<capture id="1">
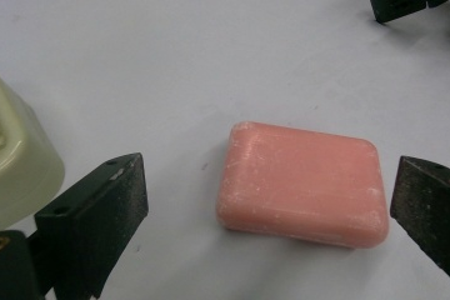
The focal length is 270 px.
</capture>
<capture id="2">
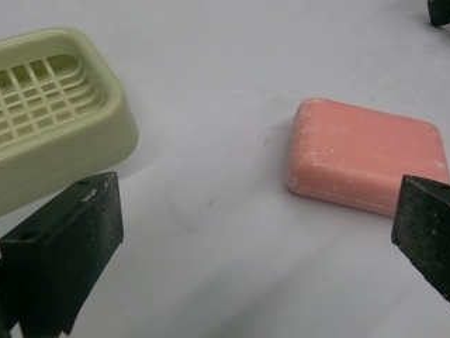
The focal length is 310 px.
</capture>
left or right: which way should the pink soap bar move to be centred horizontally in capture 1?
left
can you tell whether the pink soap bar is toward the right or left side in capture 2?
right
